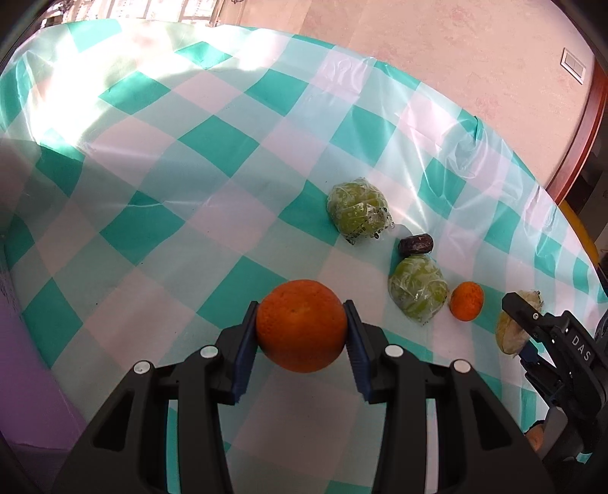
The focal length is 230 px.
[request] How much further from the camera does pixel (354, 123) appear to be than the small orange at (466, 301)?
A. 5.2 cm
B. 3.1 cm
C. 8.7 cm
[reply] A. 5.2 cm
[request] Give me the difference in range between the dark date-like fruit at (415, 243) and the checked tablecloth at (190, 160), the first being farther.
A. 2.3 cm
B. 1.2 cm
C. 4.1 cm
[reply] C. 4.1 cm
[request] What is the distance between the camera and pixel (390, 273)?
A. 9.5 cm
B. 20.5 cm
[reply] B. 20.5 cm
